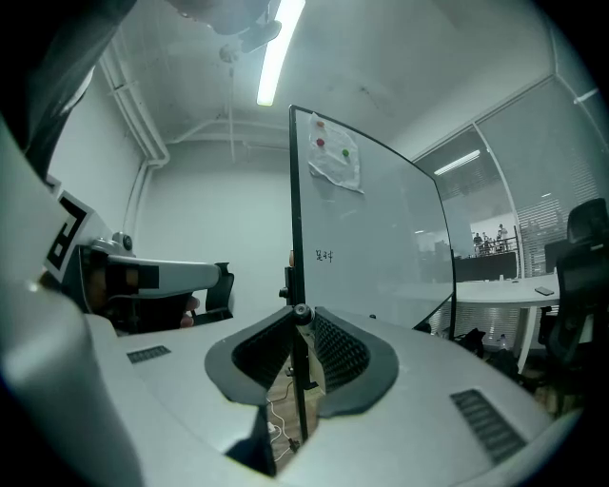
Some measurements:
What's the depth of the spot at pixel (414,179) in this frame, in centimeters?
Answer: It's 68.8 cm away.
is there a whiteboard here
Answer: yes
